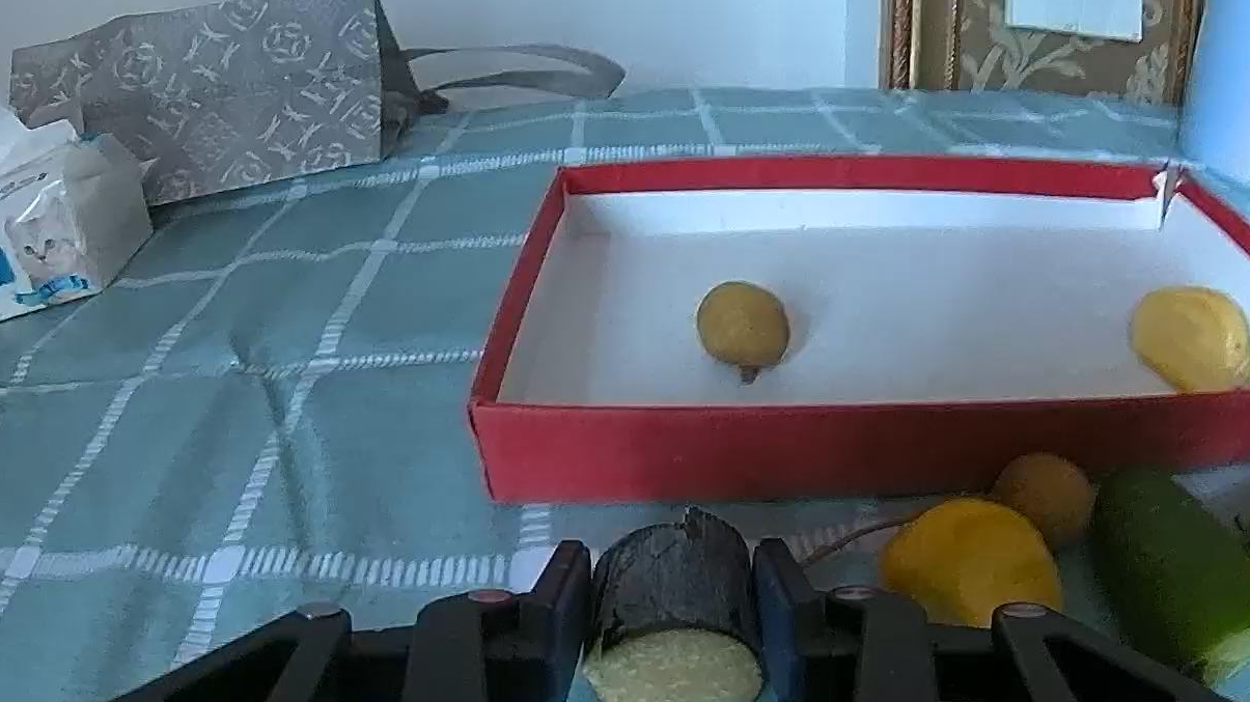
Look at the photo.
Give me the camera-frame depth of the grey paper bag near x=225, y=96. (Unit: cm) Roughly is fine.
I'd say 43cm.

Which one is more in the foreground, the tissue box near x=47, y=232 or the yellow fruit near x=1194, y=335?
The yellow fruit, it seems.

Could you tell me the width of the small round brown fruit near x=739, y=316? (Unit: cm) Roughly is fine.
Something like 3cm.

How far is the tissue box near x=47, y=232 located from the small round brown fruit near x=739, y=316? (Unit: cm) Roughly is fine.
About 37cm.

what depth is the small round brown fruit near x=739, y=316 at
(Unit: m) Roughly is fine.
Estimated at 0.24m.

